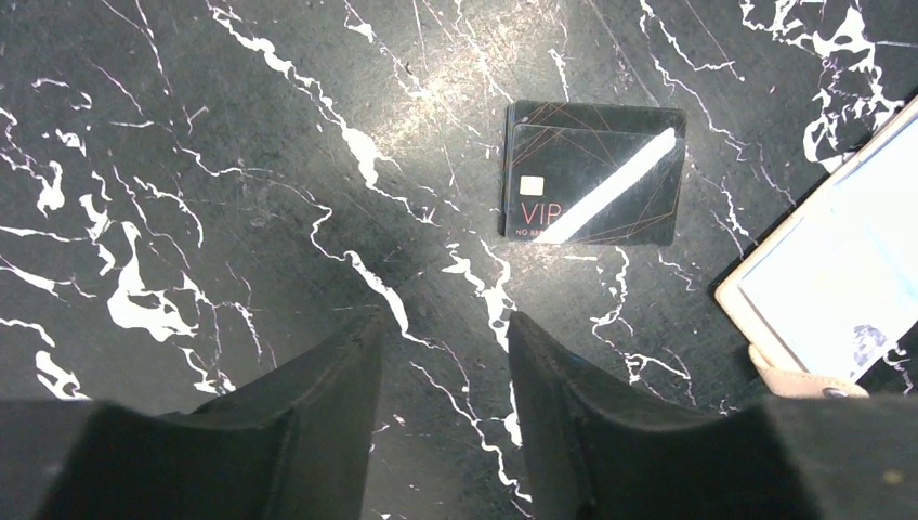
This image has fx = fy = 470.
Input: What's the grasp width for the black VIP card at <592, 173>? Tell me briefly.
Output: Side to side, the width of the black VIP card at <592, 173> is about 8.8 centimetres.
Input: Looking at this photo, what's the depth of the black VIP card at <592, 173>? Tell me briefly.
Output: In camera coordinates, the black VIP card at <592, 173> has a depth of 22.1 centimetres.
